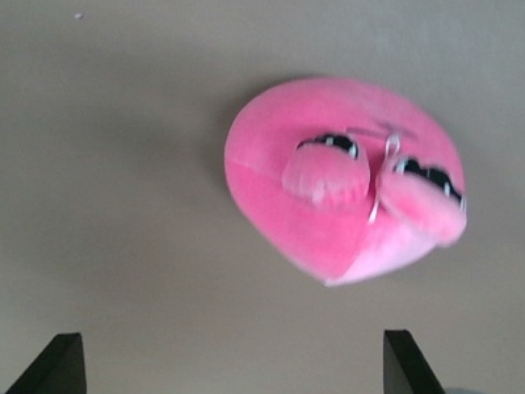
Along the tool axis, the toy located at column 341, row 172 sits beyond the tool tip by 12.3 cm.
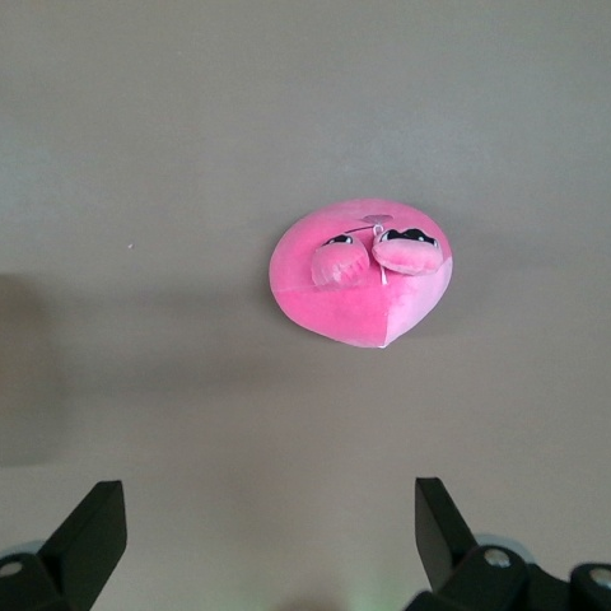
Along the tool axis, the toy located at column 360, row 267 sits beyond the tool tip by 23.8 cm.
